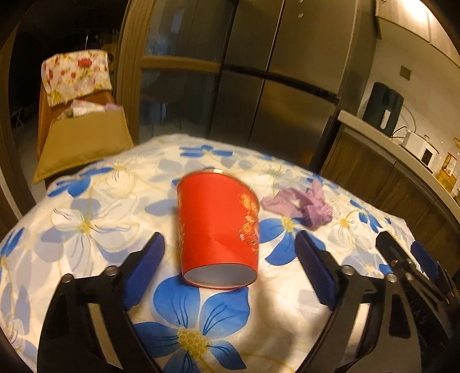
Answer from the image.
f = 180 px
1. What is the depth value of the red paper cup near (x=217, y=229)? Give it in m. Leave out the unit.
0.113
2. What's the depth of the flowered tablecloth near (x=86, y=224) in this frame? Give it in m. Leave out the unit.
0.129
3. Can I get the width of the red paper cup near (x=217, y=229)? Give it in m. Leave out the unit.
0.060
